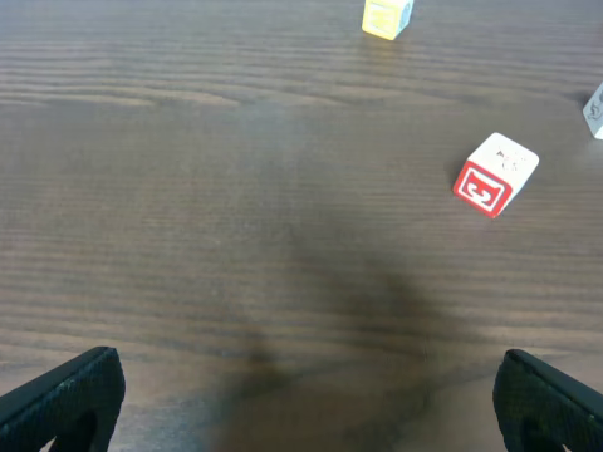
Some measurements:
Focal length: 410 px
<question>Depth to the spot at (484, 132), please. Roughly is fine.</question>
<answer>Depth: 0.28 m.</answer>
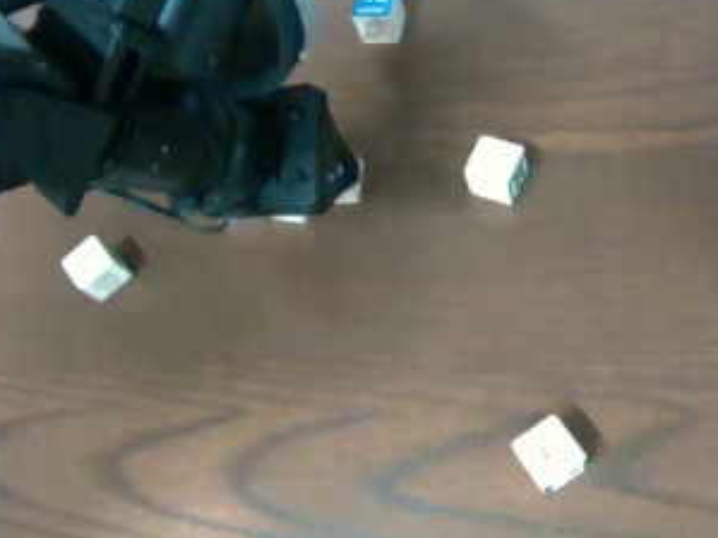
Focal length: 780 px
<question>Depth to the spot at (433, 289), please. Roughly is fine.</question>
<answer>Depth: 0.51 m.</answer>
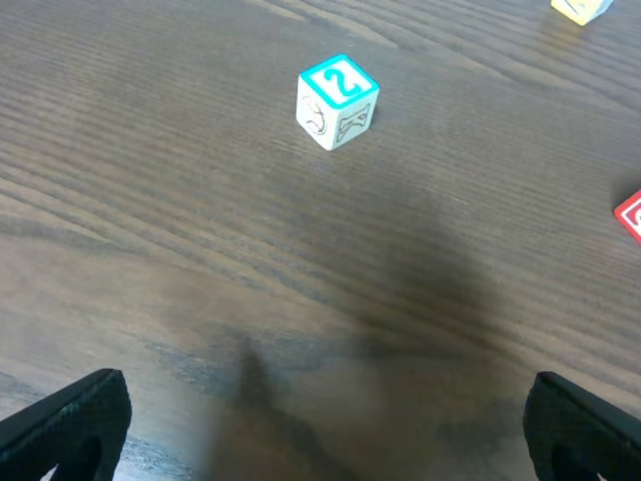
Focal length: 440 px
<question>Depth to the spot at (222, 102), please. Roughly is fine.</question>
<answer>Depth: 0.24 m.</answer>
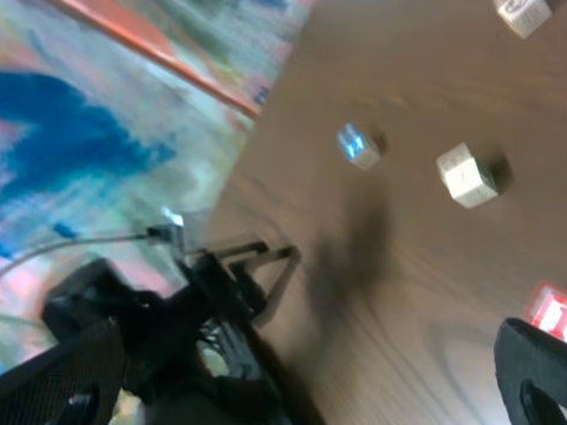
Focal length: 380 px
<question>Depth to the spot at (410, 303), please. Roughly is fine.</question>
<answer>Depth: 0.35 m.</answer>
